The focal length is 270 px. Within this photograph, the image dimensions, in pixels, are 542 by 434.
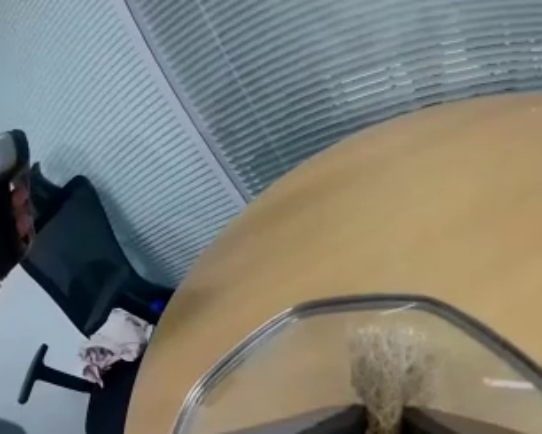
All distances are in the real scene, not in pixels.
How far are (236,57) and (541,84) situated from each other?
780mm

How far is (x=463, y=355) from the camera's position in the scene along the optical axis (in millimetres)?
127

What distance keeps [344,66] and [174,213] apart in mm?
745

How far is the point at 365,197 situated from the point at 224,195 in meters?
0.649

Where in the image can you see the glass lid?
(259, 355)

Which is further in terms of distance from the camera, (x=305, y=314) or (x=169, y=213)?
(x=169, y=213)

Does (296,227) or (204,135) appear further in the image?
(204,135)

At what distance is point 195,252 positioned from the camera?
1.148 m

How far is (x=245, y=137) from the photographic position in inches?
32.26

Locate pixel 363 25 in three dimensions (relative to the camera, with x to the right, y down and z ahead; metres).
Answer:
(0.172, -0.452, 0.558)

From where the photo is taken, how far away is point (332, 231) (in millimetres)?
333

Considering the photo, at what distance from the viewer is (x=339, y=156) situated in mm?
539

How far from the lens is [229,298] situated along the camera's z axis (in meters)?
0.339

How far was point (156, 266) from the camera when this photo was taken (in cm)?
127.0

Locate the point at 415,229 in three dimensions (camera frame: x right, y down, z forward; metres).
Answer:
(0.147, 0.009, 0.252)

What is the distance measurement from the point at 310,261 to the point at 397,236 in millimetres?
103

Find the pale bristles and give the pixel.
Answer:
[388,362]

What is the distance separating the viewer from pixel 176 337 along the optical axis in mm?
342

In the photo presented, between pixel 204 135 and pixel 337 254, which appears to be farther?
pixel 204 135
